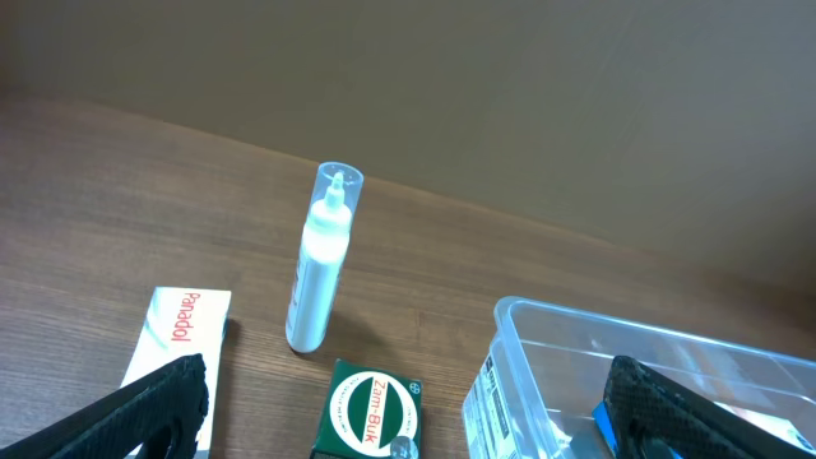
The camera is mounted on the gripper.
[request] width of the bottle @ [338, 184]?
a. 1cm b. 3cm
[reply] b
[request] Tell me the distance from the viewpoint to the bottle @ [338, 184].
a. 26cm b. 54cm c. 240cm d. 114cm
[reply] a
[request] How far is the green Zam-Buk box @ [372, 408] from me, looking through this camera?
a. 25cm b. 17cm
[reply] a
